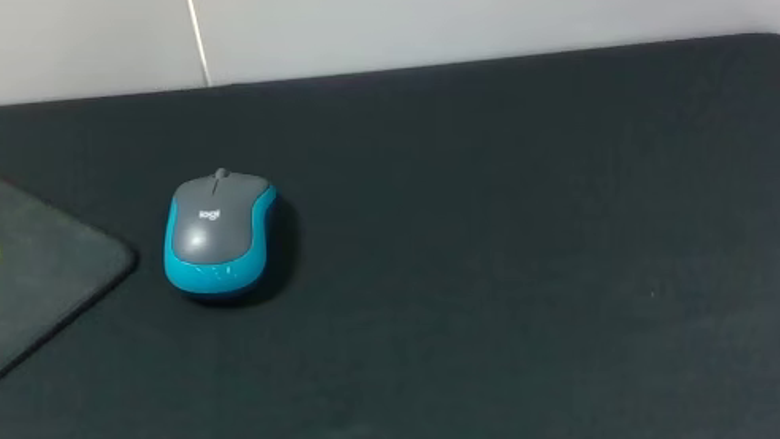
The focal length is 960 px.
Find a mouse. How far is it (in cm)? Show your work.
Pixel: (219, 214)
Edges: (167, 225), (267, 240)
Span in the image = √((267 − 167)² + (240 − 225)²) = 101 px
Physical span ≈ 5.5 cm
Distance from the camera = focal length × physical span ÷ span in the image = 960 × 5.5 ÷ 101 = 52.3 cm
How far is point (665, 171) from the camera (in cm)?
55.3
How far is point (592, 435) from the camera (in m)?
0.432
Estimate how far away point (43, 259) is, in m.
0.540
